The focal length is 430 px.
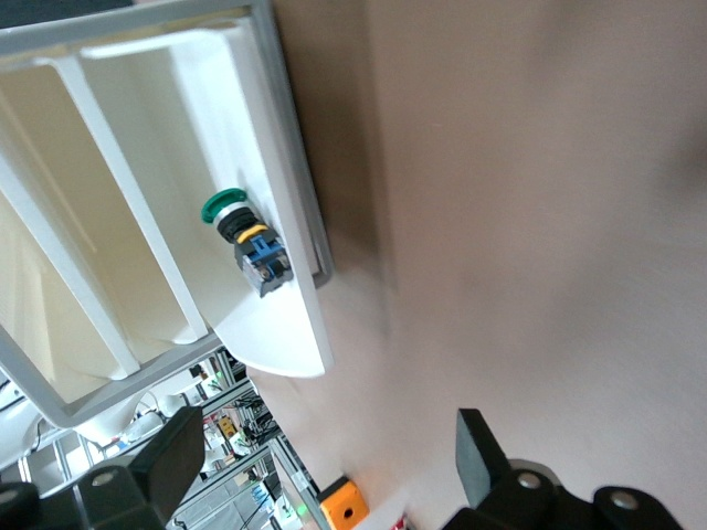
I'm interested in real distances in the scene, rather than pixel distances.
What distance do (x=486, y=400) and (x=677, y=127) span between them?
0.787 feet

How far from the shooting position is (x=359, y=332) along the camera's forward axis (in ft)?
1.629

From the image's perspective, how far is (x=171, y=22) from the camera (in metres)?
0.302

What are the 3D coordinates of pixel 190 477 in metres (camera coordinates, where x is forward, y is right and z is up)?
(0.139, -0.055, -0.068)

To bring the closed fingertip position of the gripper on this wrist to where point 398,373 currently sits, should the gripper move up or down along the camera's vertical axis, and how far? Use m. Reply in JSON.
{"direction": "down", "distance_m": 0.048}

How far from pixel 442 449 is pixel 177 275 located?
0.317m

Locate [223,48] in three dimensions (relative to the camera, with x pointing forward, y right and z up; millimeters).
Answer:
(223, -70, 117)

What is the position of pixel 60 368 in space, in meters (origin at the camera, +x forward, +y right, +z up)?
(0.391, -0.274, -0.091)

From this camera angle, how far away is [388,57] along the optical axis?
0.264m

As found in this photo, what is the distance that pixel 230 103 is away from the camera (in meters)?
0.263

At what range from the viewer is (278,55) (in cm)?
35.6

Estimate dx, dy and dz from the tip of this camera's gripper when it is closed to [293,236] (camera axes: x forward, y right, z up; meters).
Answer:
(0.121, -0.032, 0.084)

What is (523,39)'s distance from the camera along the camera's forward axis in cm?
18.9

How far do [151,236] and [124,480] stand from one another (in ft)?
0.912

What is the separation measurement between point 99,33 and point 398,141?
0.686 ft

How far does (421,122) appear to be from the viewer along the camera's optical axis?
26.4 centimetres

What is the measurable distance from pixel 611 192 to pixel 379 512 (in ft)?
2.592

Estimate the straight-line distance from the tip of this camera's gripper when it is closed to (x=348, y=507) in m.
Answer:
0.805

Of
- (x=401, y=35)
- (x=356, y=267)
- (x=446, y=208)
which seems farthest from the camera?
(x=356, y=267)

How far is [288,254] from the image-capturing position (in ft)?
0.950

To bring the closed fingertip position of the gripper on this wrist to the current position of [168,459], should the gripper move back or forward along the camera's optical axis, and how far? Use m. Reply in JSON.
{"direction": "back", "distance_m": 0.042}

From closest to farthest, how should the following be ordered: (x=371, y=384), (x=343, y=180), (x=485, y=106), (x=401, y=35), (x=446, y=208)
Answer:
(x=485, y=106), (x=401, y=35), (x=446, y=208), (x=343, y=180), (x=371, y=384)

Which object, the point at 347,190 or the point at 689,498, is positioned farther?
the point at 347,190

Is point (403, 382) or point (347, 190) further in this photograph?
point (403, 382)

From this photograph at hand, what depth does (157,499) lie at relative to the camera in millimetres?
118

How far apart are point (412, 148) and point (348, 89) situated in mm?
73

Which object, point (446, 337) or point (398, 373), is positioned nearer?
point (446, 337)
